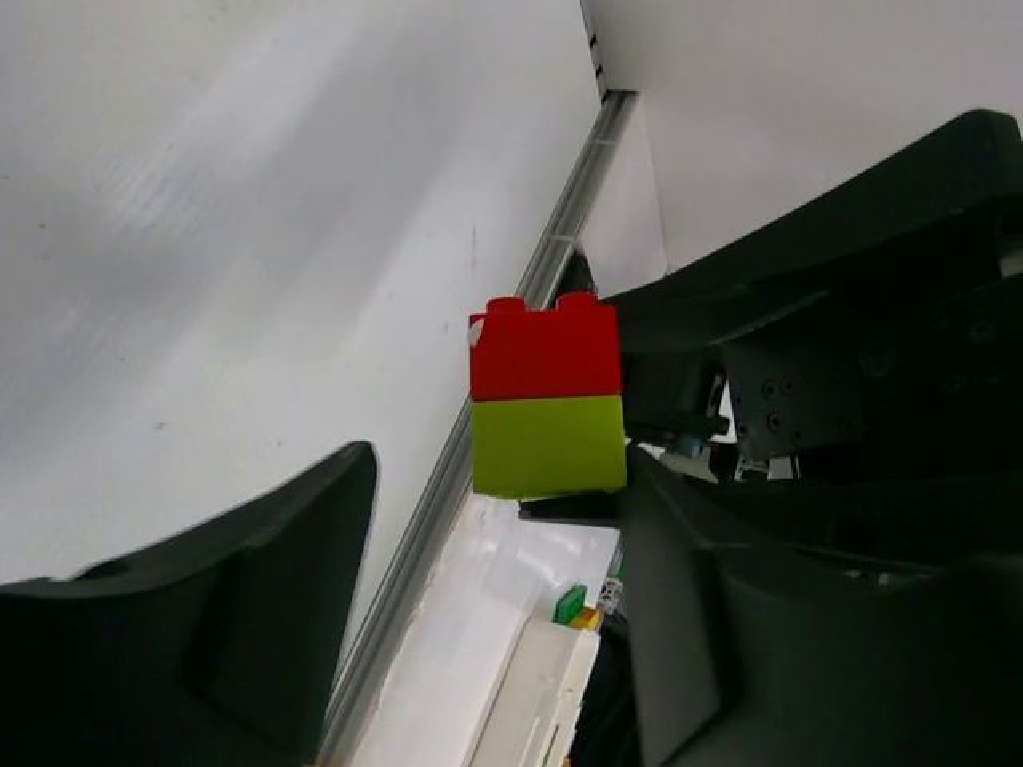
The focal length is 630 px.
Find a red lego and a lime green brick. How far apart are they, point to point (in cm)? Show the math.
Red lego: pixel (555, 352), depth ≈ 13.4 cm
Lime green brick: pixel (537, 448), depth ≈ 13.0 cm
Difference in the image plane ≈ 2.0 cm
Depth difference = 13.4 - 13.0 = 0.4 cm
Total distance = sqrt(difference in the image plane^2 + depth difference^2) = sqrt(2.0^2 + 0.4^2) = 2.0 cm
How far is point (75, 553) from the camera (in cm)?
21.6
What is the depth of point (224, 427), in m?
0.26
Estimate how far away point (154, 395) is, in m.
0.23
